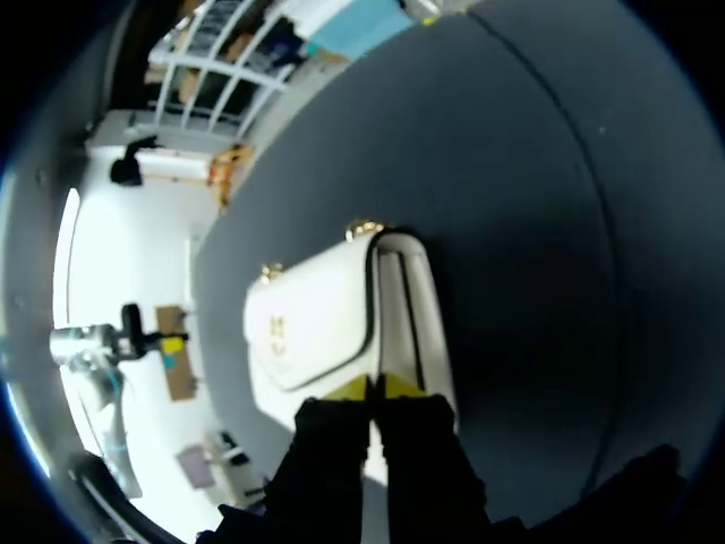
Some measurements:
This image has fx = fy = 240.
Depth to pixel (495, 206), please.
Pixel (495, 206) has a depth from the camera of 12.7 centimeters.
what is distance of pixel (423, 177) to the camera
The estimated depth of pixel (423, 177) from the camera is 15.9 centimeters.
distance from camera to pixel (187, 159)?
In this image, the depth of pixel (187, 159) is roughly 206.1 centimeters.
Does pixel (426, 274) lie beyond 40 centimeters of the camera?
no
